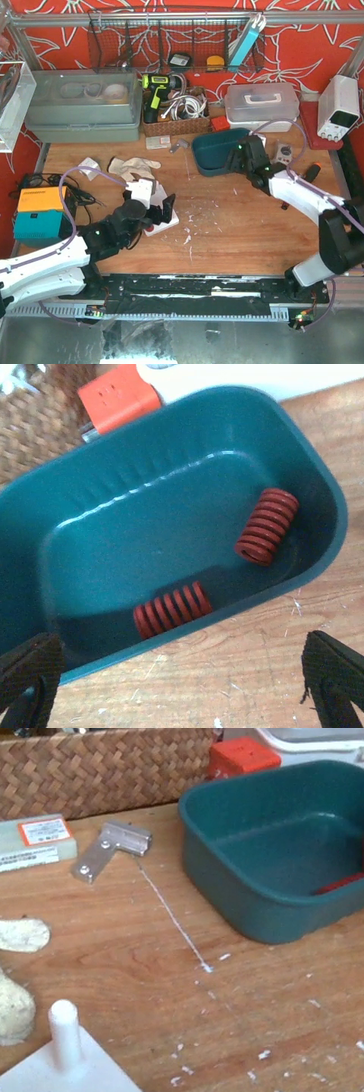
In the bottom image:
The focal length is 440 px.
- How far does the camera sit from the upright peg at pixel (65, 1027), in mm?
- 215 mm.
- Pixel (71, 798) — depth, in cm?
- 41.6 cm.
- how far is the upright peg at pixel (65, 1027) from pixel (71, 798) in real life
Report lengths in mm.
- 262 mm.
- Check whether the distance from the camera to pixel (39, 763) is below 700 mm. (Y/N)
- Y.
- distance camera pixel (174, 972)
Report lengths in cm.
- 32.7 cm.
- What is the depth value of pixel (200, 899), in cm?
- 38.7 cm.
